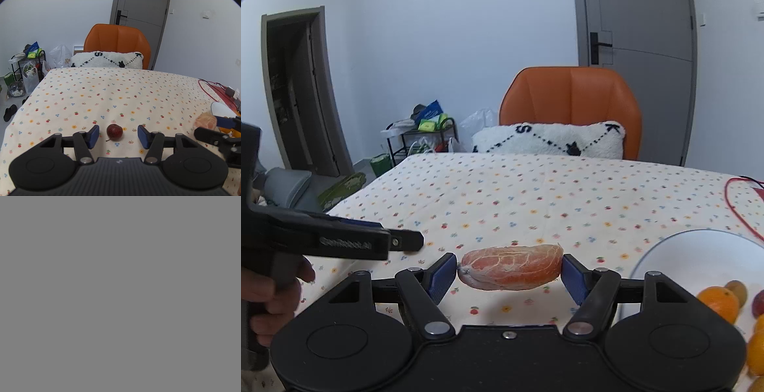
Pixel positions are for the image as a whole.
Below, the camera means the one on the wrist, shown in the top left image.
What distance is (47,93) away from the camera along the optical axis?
233 mm

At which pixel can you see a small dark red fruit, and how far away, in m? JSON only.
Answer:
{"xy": [114, 132], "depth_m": 0.160}

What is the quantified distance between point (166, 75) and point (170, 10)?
1681 millimetres

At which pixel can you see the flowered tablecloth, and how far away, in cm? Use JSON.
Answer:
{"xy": [114, 93], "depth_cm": 26.9}

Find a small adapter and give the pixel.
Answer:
(230, 91)

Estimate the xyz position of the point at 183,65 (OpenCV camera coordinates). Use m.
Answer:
(0.822, -0.449, 1.214)

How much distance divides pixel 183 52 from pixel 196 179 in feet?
5.035

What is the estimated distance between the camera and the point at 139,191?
1.41 inches

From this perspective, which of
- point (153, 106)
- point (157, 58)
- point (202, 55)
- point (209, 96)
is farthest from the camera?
point (157, 58)

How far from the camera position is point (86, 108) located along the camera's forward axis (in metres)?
0.217

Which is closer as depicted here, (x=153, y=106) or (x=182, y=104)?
(x=153, y=106)

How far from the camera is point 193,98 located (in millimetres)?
316

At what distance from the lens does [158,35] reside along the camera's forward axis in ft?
5.188

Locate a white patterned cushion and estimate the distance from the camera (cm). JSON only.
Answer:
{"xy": [107, 59], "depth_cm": 64.5}

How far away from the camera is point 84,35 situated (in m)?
1.422

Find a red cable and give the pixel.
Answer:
(203, 89)

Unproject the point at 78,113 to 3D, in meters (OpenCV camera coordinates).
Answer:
(-0.077, 0.025, 0.201)

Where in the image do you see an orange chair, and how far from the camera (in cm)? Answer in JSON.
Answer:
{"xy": [117, 44], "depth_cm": 76.1}

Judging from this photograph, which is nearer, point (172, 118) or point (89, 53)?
point (172, 118)

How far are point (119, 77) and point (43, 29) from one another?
1.742m

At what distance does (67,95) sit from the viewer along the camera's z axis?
23.8 centimetres

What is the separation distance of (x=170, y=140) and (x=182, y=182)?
58 mm

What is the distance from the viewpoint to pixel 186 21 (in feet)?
3.249
